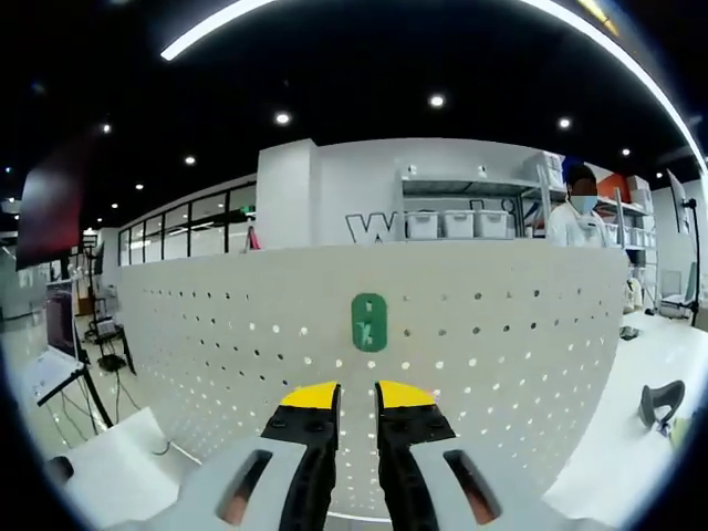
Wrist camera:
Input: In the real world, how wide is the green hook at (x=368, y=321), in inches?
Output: I'd estimate 1.0 inches.
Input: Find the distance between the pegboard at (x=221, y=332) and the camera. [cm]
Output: That's 19.4 centimeters.
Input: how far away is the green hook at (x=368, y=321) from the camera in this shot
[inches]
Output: That's 6.5 inches.
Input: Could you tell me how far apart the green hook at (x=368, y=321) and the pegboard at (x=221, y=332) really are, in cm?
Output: It comes to 14.4 centimeters.
